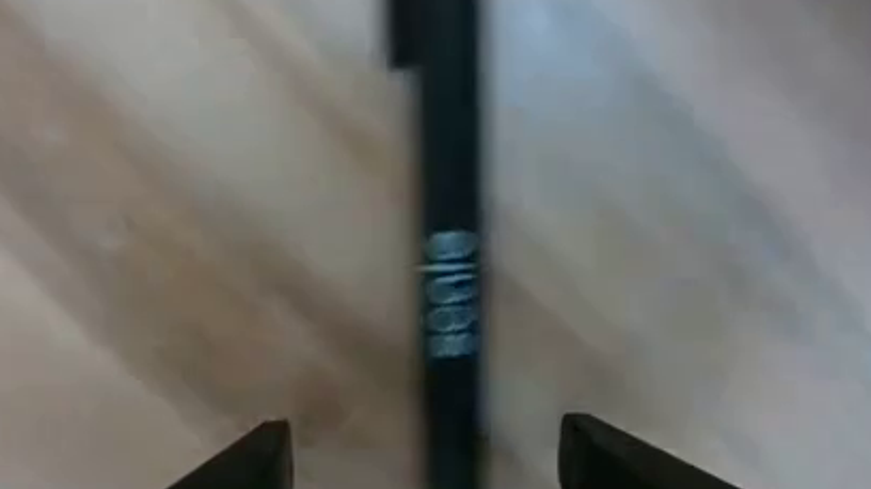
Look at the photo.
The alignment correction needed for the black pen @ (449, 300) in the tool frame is 0.3 centimetres right and 2.4 centimetres up.
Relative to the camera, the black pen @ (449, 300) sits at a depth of 10.4 centimetres.
